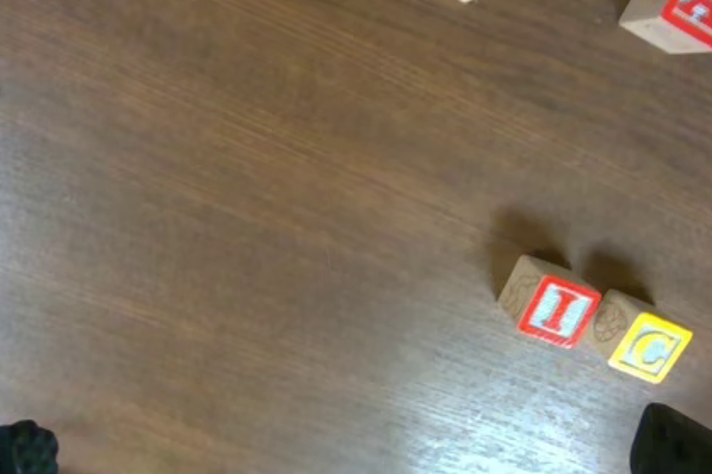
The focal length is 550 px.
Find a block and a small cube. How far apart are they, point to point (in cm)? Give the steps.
Block: at (548, 298), depth ≈ 24.8 cm
Small cube: at (638, 338), depth ≈ 25.5 cm
Difference in the image plane ≈ 4.9 cm
Depth difference = 25.5 − 24.8 = 0.7 cm
Distance = √(difference in the image plane² + depth difference²) = √(4.9² + 0.7²) = 4.9 cm
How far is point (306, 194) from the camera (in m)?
0.262
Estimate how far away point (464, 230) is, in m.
0.269
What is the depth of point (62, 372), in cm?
29.0
